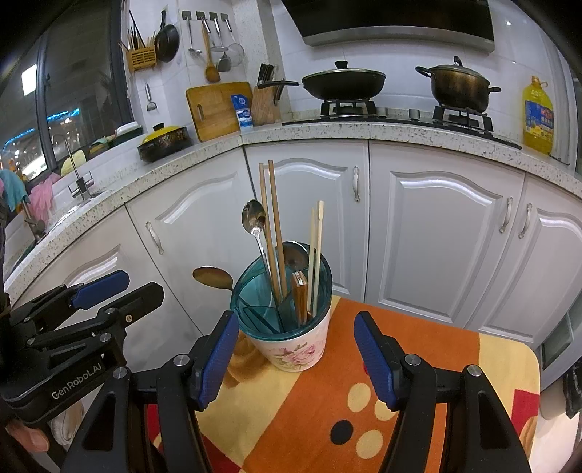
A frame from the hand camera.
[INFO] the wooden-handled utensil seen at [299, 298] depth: 0.160 m
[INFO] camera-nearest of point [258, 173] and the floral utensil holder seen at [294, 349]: the floral utensil holder seen at [294, 349]
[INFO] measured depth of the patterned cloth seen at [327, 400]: 0.250 m
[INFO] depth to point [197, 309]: 0.739 m
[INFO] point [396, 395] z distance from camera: 0.063 m
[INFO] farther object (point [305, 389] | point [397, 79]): point [397, 79]
